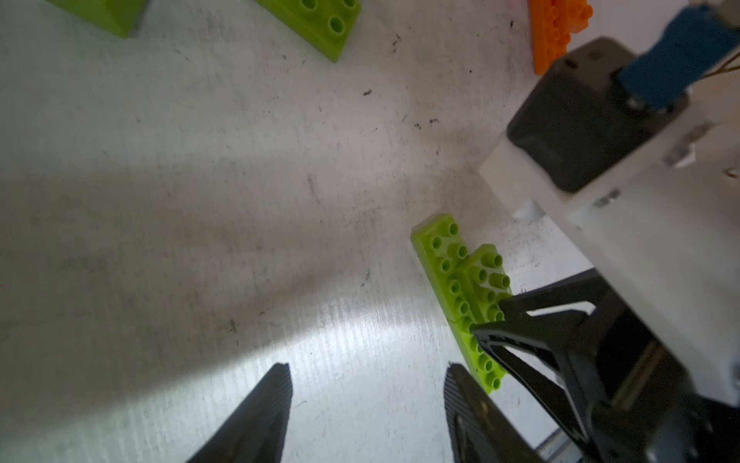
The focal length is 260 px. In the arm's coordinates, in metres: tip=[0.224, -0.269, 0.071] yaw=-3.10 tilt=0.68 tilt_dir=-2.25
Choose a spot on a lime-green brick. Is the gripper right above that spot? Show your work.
Lime-green brick: at (468, 298)
Where the gripper would land: (322, 329)
Error right in the picture ≈ 0.095 m
Error up in the picture ≈ 0.010 m
Picture right, in the arm's axes = (cos(yaw), sin(yaw)) = (cos(-3.10), sin(-3.10)) = (-0.999, -0.042)
Picture up, in the arm's axes = (-sin(yaw), cos(yaw)) = (0.042, -0.999)
Move = error right × picture right + error up × picture up = 0.095 × (-0.999, -0.042) + 0.010 × (0.042, -0.999) = (-0.094, -0.014) m
Target = tip + move = (0.224, -0.269) + (-0.094, -0.014) = (0.130, -0.283) m
Distance to move = √((-0.094)² + (-0.014)²) = 0.095 m
Lined up (within 0.02 m)? 0.095 ≥ 0.02, so no
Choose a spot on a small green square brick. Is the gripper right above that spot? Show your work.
Small green square brick: at (322, 20)
Where the gripper would land: (322, 329)
Error right in the picture ≈ -0.005 m
Error up in the picture ≈ 0.153 m
Picture right, in the arm's axes = (cos(yaw), sin(yaw)) = (cos(-3.10), sin(-3.10)) = (-0.999, -0.042)
Picture up, in the arm's axes = (-sin(yaw), cos(yaw)) = (0.042, -0.999)
Move = error right × picture right + error up × picture up = -0.005 × (-0.999, -0.042) + 0.153 × (0.042, -0.999) = (0.011, -0.153) m
Target = tip + move = (0.224, -0.269) + (0.011, -0.153) = (0.235, -0.422) m
Distance to move = √(0.011² + (-0.153)²) = 0.153 m
Lined up (within 0.02 m)? 0.153 ≥ 0.02, so no
